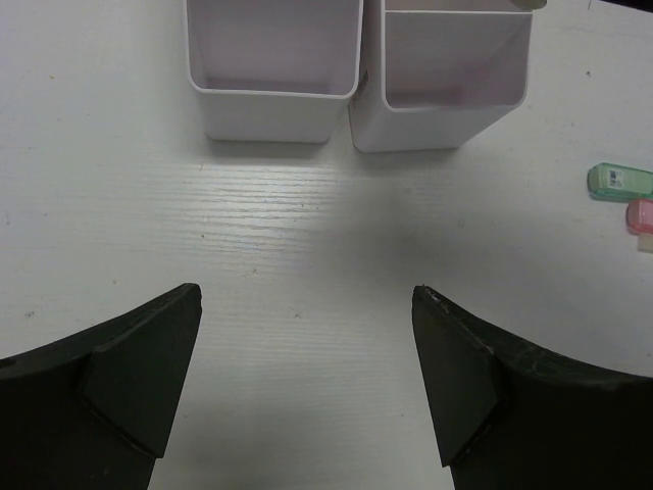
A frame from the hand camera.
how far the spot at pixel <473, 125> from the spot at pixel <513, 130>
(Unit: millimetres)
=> 85 mm.
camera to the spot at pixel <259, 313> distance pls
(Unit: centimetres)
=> 27.4 cm.
